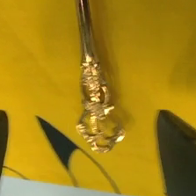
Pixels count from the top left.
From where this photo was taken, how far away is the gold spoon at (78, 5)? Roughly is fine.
136 mm
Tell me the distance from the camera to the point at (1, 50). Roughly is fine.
177 mm
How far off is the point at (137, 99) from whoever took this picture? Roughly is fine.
176 mm
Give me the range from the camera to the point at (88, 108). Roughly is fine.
184 mm
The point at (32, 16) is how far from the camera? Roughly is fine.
153 mm
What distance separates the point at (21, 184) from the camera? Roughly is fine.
304 mm
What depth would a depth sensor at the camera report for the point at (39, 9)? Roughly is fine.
149 mm
